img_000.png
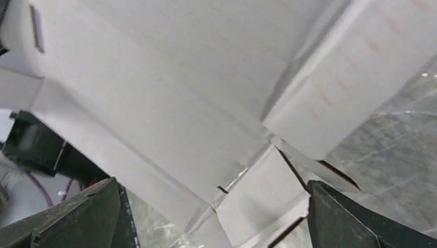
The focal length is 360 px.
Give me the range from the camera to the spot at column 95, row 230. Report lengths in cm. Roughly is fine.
12 cm.
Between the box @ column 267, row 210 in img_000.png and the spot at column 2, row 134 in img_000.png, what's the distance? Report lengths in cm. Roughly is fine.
47 cm.
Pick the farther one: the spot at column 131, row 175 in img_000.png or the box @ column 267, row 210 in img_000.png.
The spot at column 131, row 175 in img_000.png.
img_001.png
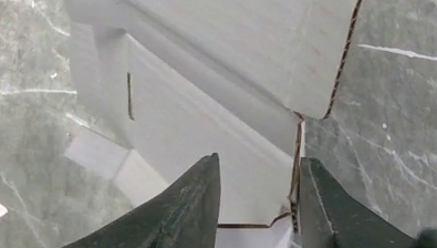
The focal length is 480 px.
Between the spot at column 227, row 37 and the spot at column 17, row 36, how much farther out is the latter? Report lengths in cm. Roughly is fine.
20 cm.
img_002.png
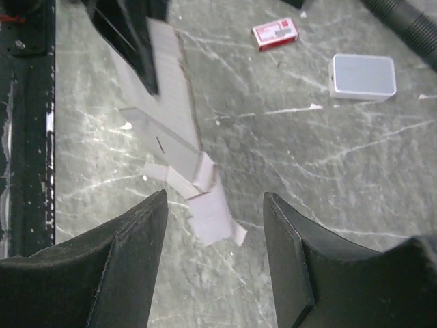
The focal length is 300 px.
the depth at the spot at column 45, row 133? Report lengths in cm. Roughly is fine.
46 cm.
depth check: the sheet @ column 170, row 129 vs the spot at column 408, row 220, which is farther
The spot at column 408, row 220.
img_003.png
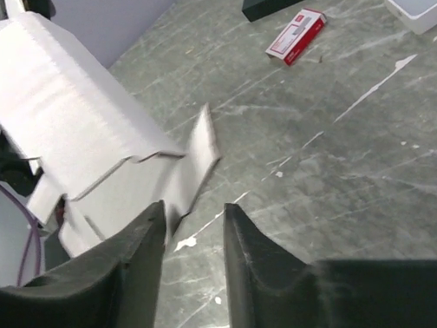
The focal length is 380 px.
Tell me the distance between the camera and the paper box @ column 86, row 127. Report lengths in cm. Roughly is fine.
12 cm.
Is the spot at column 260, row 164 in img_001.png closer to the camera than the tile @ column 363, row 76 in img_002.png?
Yes.
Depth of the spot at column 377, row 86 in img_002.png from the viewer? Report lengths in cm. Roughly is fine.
48 cm.
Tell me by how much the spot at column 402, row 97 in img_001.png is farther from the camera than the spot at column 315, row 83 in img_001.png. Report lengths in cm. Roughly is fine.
26 cm.
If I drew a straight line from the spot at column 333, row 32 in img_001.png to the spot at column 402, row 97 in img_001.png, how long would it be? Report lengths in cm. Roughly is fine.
30 cm.
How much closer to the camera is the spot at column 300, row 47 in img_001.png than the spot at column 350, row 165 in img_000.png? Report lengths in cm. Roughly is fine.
17 cm.
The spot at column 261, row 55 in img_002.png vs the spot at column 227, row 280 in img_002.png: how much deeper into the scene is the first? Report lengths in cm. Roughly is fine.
8 cm.
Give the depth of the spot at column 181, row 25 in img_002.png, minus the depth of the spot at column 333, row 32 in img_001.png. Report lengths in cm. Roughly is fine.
38 cm.
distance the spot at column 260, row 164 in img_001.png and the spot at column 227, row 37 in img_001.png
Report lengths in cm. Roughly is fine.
5 cm.
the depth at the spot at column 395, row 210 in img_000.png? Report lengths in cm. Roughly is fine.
27 cm.
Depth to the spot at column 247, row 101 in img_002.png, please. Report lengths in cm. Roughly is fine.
49 cm.
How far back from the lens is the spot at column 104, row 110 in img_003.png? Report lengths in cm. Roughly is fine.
12 cm.
